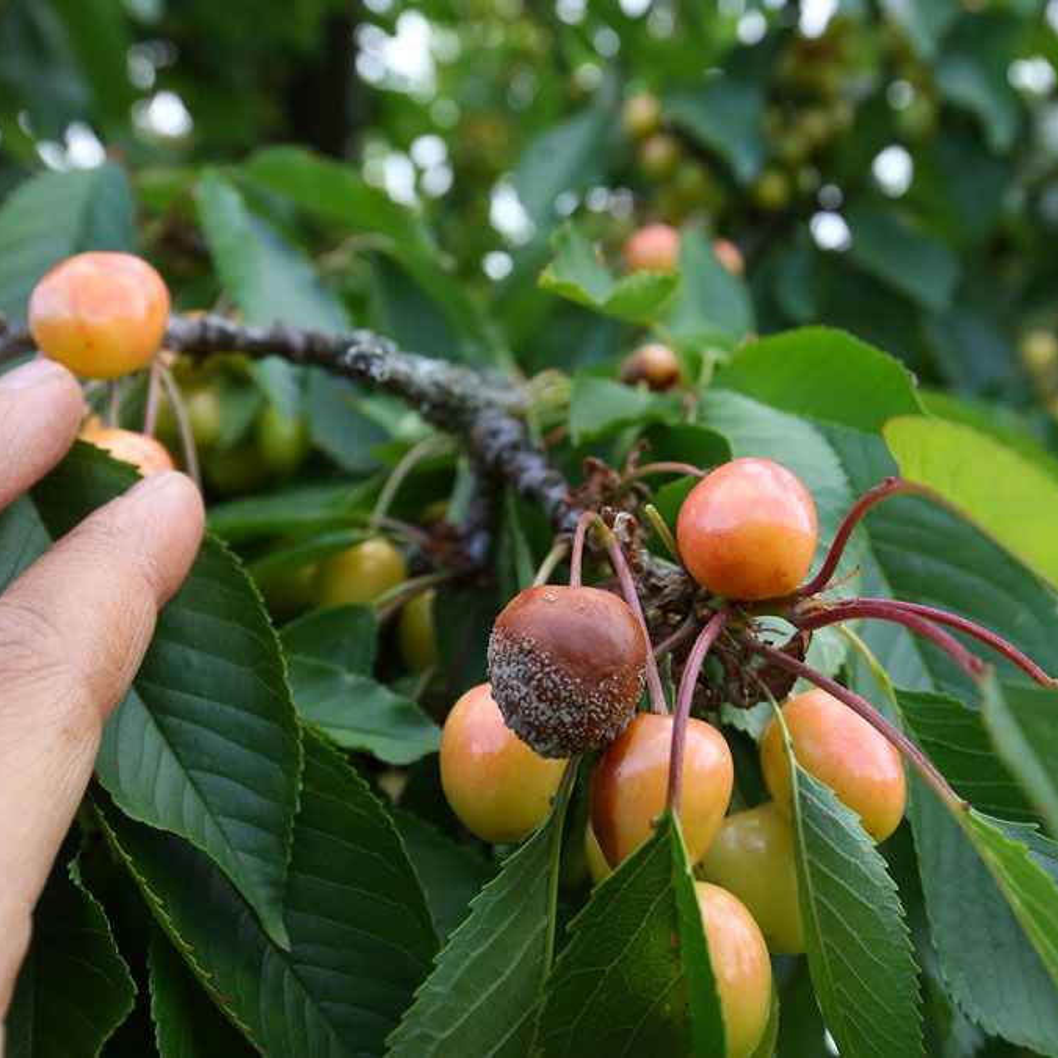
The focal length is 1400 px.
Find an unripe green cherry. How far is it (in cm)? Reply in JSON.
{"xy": [649, 786], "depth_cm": 16.9}
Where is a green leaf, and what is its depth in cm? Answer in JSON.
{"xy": [181, 693], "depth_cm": 19.8}
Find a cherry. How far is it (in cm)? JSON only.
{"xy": [566, 666], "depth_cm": 16.0}
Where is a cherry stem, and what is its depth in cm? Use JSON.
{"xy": [925, 615], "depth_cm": 17.7}
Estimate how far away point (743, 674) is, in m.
0.18
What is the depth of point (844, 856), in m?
0.17
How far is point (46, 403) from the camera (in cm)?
20.6
